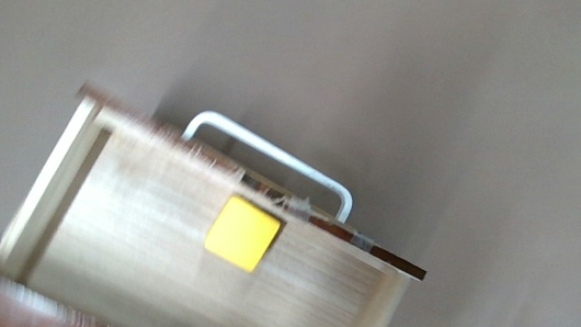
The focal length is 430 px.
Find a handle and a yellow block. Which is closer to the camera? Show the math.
Handle: at (212, 119), depth ~ 51.7 cm
Yellow block: at (243, 230), depth ~ 38.6 cm
Compare the depths: 38.6 < 51.7
Answer: yellow block
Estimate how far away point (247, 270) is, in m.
0.415
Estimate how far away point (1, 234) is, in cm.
49.1
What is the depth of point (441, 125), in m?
0.563
